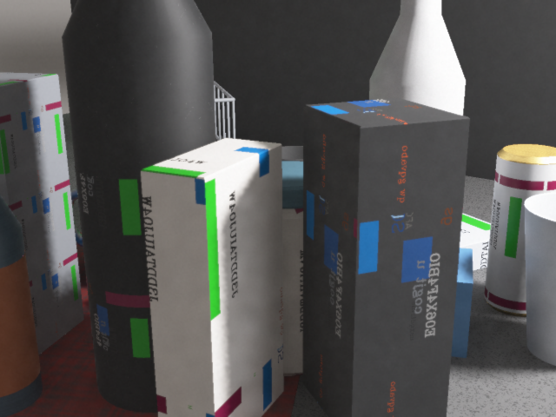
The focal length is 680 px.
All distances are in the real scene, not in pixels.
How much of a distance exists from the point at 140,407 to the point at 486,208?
0.543m

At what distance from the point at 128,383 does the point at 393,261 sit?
0.615 feet

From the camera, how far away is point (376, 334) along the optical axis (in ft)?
1.272

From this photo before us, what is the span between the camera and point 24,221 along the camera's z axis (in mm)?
476

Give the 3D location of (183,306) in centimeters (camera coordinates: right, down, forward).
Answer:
(-5.0, 5.2, 36.4)

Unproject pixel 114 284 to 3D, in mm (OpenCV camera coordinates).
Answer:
(-99, 46, 413)

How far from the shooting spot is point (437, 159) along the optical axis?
0.368m

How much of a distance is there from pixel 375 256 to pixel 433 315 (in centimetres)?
5.8

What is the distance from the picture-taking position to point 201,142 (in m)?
0.405

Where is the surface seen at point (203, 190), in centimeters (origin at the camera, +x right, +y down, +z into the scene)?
(-3.7, -0.9, 33.7)

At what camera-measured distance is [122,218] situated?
39.7 cm

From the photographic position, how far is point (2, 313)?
415 millimetres

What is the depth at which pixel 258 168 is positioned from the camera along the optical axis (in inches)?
15.11

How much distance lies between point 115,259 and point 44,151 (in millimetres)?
131

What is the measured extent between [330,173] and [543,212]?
21.2 centimetres

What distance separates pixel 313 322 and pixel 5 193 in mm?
223

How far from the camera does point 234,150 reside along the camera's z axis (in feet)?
1.278

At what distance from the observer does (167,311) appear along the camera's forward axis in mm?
370
